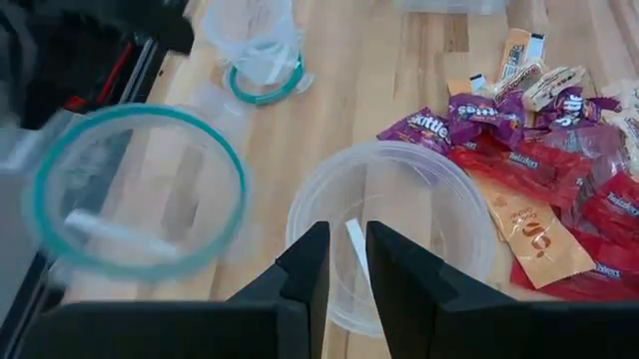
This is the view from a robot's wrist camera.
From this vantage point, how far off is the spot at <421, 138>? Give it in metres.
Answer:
0.380 metres
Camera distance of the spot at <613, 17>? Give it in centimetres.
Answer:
40.1 centimetres
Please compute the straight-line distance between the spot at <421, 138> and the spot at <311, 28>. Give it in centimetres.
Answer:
27.6 centimetres
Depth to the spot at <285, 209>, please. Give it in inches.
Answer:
15.0 inches
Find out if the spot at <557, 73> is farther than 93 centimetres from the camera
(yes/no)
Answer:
No
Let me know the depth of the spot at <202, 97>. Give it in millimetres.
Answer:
501 millimetres
